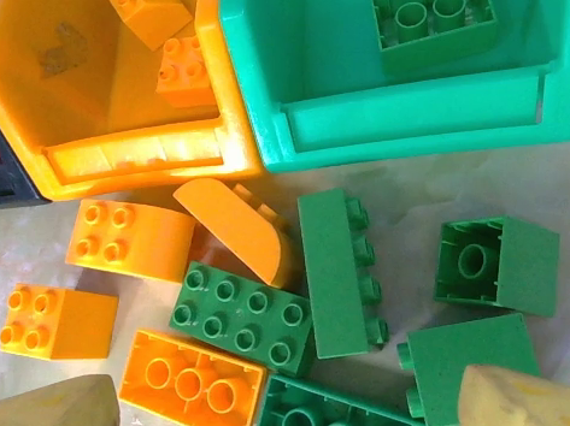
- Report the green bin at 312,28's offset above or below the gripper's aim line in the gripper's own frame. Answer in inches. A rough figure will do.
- The gripper should go 2in up.
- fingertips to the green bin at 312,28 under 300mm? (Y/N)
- Y
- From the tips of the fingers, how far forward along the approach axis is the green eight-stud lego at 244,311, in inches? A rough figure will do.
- Roughly 4in ahead of the tips.
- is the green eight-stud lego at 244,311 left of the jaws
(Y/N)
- Y
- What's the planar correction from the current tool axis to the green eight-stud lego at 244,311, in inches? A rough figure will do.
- Shift 1in left and 2in down.
